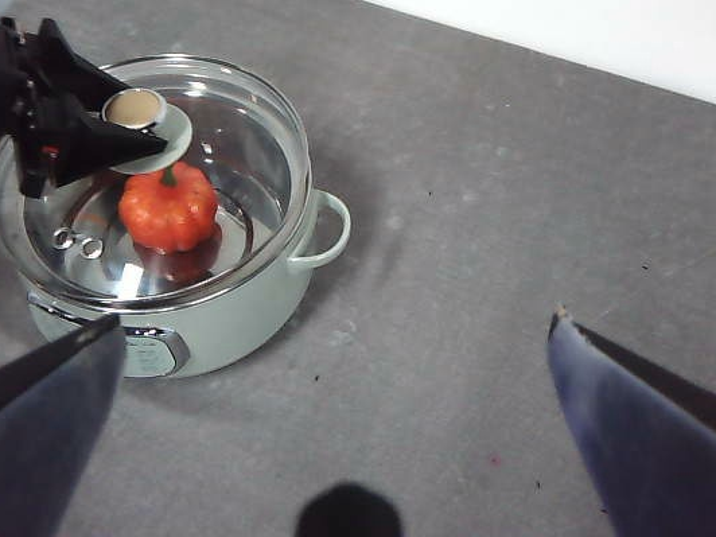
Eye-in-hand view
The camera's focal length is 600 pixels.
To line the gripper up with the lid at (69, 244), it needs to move 223 mm left.
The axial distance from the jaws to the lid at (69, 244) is 347 mm.
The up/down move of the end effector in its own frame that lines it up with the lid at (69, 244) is 136 mm down.
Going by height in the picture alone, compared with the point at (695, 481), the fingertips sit higher.
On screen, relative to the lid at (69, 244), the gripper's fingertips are lower.
